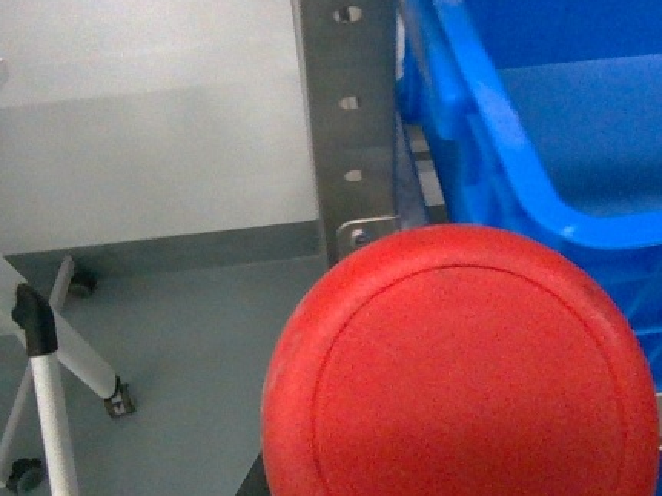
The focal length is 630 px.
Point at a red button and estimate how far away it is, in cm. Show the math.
Location: (460, 427)
Edges: (261, 413), (658, 413)
Size in the image = 658 − 261 = 397 px
Actual size ≈ 4.1 cm
Depth = focal length × actual size / size in the image = 630 × 4.1 / 397 = 6.5 cm
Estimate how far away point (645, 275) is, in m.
0.243
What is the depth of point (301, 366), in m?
0.063
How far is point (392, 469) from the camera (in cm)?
6.1
